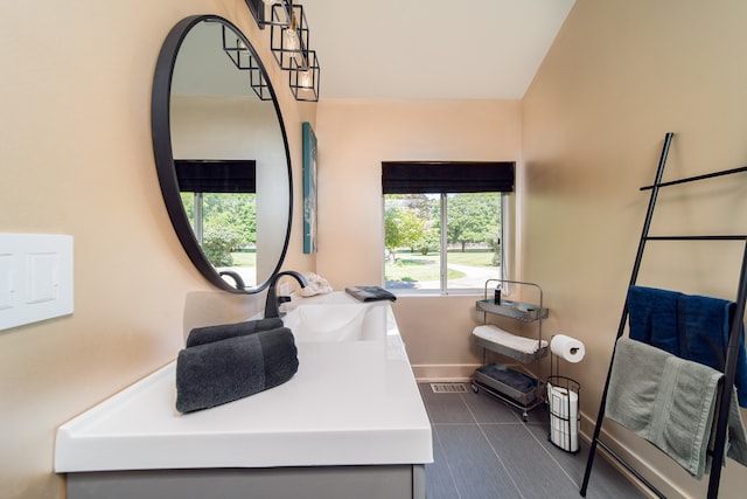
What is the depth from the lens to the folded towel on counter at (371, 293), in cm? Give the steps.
Opposite edges: (347, 293), (393, 293)
Real size parallel to the image plane ≈ 25.8 cm
Size in pixels = 393 − 347 = 46 px
Focal length ≈ 290 px
Distance from the camera = focal length × real size ÷ size in pixels = 290 × 25.8 ÷ 46 = 162.7 cm
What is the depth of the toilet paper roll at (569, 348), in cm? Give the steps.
Opposite edges: (550, 341), (585, 355)
Real size parallel to the image plane ≈ 21.5 cm
Size in pixels = √((585 − 550)² + (355 − 341)²) = 38 px
Distance from the camera = focal length × real size ÷ size in pixels = 290 × 21.5 ÷ 38 = 164.1 cm
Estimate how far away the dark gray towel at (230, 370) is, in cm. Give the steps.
Opposite edges: (175, 383), (297, 354)
Real size parallel to the image plane ≈ 24.3 cm
Size in pixels = √((297 − 175)² + (383 − 354)²) = 125 px
Distance from the camera = focal length × real size ÷ size in pixels = 290 × 24.3 ÷ 125 = 56.4 cm
